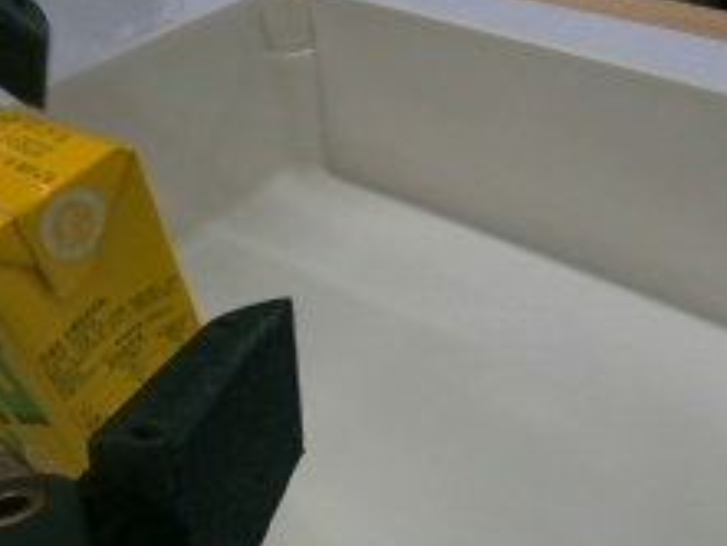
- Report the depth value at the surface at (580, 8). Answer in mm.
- 474 millimetres
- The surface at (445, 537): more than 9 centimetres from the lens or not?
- yes
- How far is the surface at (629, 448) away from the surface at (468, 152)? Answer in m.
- 0.129 metres
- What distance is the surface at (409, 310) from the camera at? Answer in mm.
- 260 millimetres
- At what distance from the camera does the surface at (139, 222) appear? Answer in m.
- 0.162 metres
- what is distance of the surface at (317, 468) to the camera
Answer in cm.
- 21.5 centimetres
